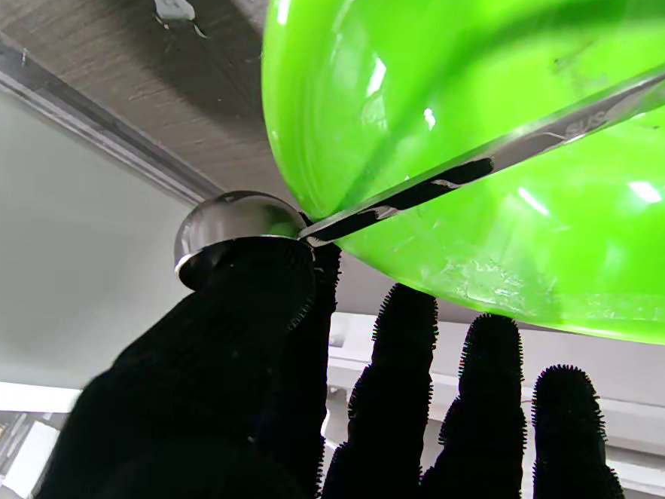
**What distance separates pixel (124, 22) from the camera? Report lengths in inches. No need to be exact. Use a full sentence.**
In this image, the depth of pixel (124, 22) is roughly 5 in.

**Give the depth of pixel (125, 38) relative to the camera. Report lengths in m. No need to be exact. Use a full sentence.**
Pixel (125, 38) sits 0.13 m from the camera.

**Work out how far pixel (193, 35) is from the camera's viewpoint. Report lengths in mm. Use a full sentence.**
Looking through the camera, pixel (193, 35) is about 126 mm away.

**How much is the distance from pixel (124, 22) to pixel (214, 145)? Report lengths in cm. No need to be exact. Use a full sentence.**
In the real scene, pixel (124, 22) and pixel (214, 145) are separated by 6 cm, point to point.

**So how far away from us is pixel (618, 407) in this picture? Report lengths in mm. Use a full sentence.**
The z-distance from the camera to pixel (618, 407) is 329 mm.

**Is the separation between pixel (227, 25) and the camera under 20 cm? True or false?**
true

